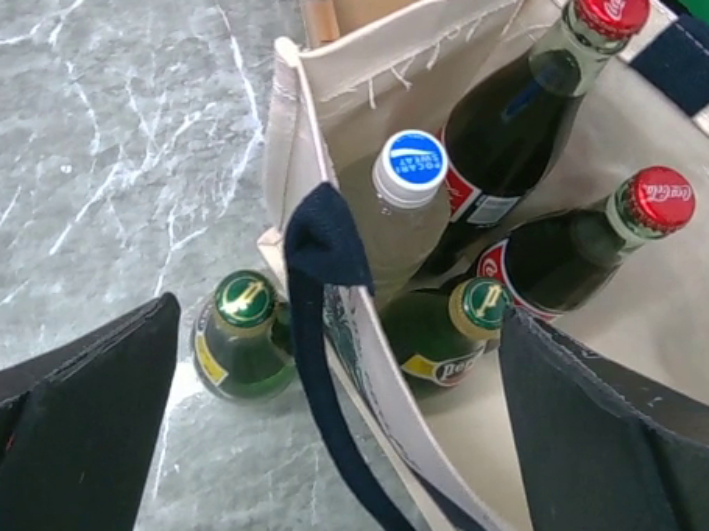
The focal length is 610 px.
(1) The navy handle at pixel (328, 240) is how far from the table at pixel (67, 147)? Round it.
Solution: 0.34 m
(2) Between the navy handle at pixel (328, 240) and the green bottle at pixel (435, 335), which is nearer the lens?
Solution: the navy handle
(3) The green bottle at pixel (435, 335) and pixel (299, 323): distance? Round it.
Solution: 0.08 m
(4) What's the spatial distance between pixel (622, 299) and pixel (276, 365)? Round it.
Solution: 0.22 m
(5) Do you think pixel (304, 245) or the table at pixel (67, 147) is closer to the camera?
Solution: pixel (304, 245)
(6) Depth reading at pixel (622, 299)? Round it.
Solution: 0.38 m
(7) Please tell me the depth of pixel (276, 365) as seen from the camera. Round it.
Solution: 0.33 m
